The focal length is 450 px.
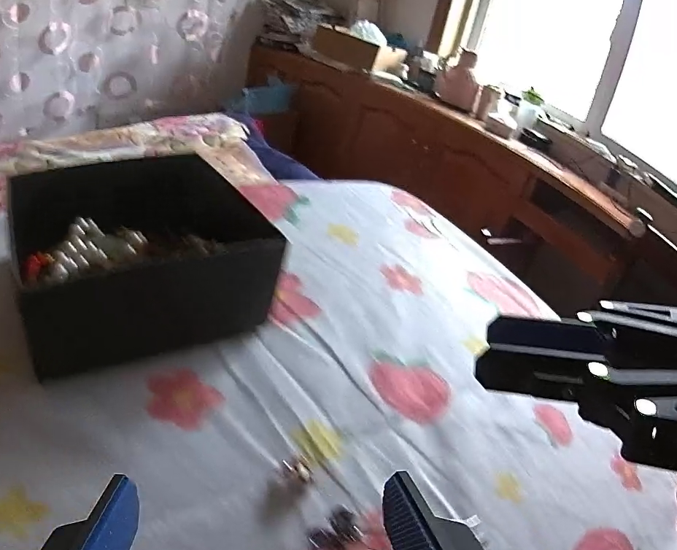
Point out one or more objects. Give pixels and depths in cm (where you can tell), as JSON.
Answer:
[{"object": "black open box", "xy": [146, 279], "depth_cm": 17.6}, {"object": "white pearl necklace", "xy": [87, 246]}, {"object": "wooden cabinet", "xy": [444, 141], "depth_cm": 144.2}, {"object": "small silver flower ornament", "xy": [291, 475], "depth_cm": 17.4}]

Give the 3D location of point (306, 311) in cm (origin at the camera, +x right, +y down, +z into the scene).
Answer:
(-1.9, 2.2, 27.0)

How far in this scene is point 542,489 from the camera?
0.208m

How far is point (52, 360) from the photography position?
16.5 cm

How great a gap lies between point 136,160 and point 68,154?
38.25 inches

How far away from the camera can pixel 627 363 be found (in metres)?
0.180

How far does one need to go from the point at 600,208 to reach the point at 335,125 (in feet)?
3.547

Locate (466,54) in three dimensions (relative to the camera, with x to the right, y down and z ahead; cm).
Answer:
(50.6, -85.0, 151.8)

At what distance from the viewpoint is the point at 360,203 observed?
0.437m

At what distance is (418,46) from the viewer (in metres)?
1.860

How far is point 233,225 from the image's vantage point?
0.831ft

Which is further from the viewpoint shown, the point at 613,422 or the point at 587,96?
the point at 587,96

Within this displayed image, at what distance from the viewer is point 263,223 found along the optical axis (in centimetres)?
23.0

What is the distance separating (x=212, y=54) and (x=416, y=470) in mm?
2167

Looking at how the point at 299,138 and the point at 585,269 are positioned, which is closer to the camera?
the point at 585,269

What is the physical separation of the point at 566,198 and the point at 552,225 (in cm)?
14.9

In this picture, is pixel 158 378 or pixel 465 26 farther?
pixel 465 26

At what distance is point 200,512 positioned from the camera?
0.484 feet
